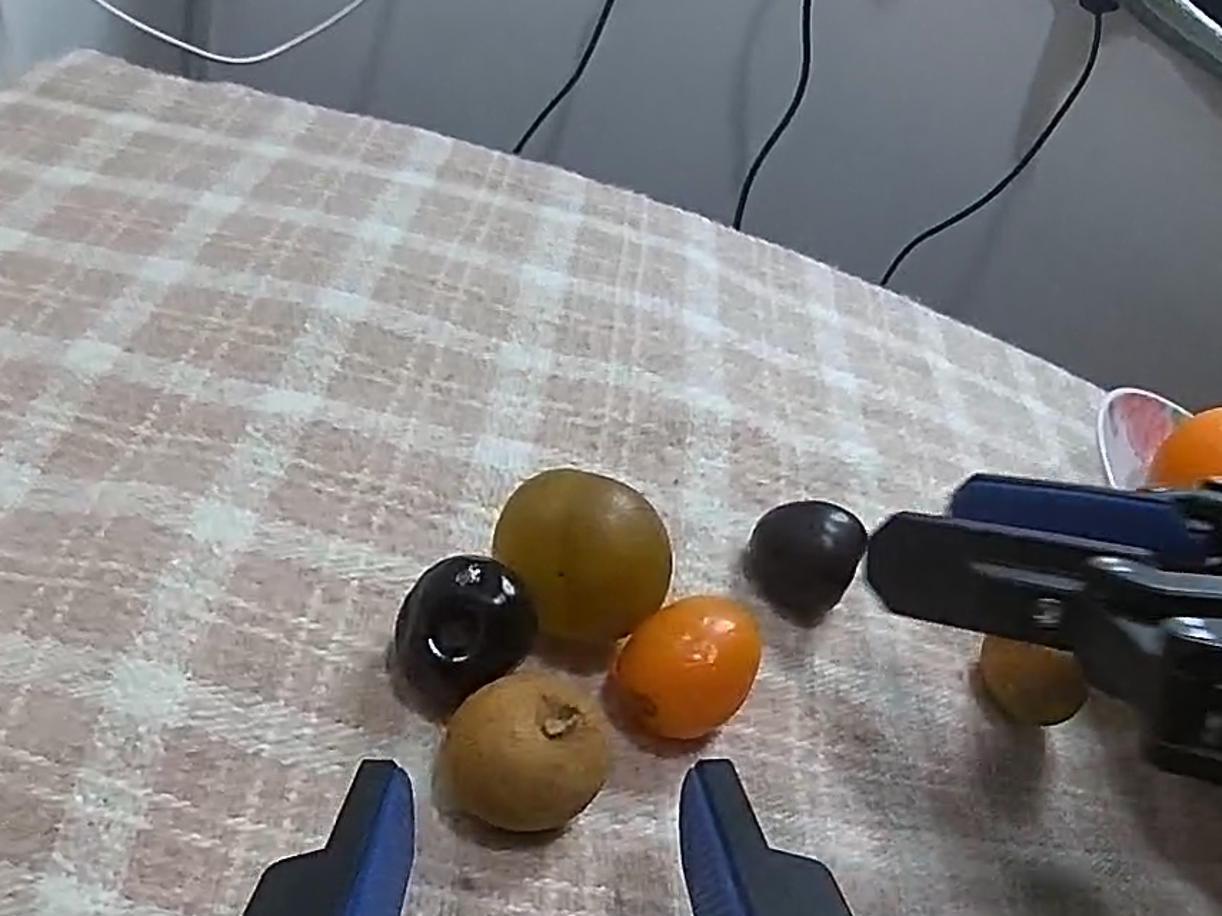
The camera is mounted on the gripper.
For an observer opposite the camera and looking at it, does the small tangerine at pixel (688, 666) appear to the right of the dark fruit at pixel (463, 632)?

no

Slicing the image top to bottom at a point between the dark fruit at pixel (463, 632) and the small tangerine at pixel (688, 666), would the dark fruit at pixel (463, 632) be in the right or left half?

left

